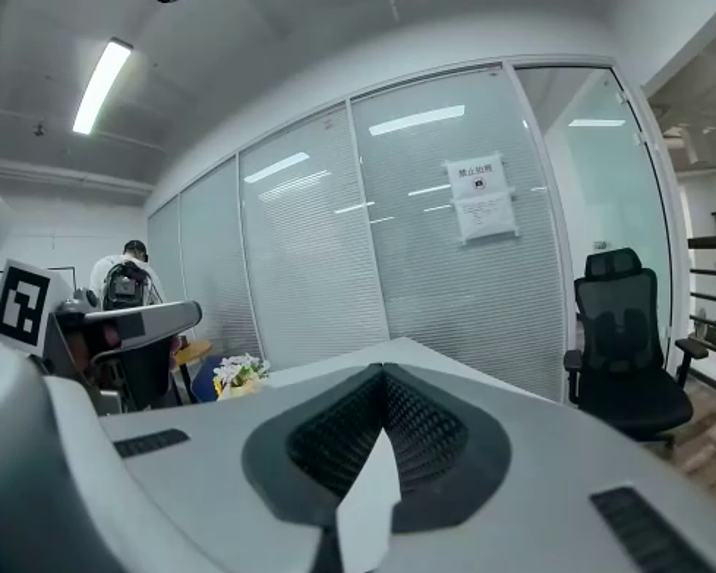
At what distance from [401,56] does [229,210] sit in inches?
78.34

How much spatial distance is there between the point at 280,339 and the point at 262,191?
1.25 metres

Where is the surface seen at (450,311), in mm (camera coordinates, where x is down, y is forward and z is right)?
(161, 1287, 561)

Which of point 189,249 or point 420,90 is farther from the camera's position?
point 189,249

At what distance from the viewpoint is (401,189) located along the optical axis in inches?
50.56

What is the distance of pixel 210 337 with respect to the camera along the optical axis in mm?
2284

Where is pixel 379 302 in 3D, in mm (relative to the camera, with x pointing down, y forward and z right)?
(106, 1440, 142)

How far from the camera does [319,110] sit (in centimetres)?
140.3

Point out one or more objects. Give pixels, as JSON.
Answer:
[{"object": "office chair", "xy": [630, 348]}]

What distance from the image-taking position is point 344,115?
1353 millimetres

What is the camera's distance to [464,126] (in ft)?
3.52

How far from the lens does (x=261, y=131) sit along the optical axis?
5.500ft

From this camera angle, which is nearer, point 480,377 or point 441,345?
point 480,377

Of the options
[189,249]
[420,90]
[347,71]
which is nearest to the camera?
[420,90]

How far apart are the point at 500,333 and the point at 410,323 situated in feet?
1.85

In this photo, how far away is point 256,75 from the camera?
1629 millimetres

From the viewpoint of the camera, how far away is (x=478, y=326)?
123.8cm

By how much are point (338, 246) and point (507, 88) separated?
1593 mm
